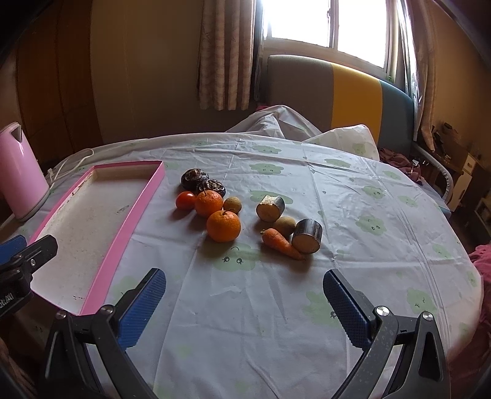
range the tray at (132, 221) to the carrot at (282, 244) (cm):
19.6
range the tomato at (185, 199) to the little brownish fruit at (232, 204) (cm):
6.7
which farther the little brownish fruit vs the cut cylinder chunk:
little brownish fruit
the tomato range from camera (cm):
26.0
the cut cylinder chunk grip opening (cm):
3.3
